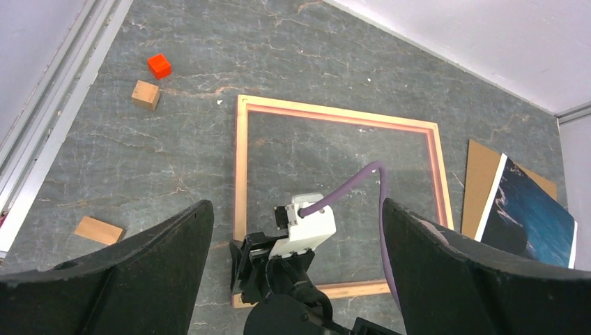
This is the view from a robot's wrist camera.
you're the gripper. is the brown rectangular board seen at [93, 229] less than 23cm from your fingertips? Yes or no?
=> no
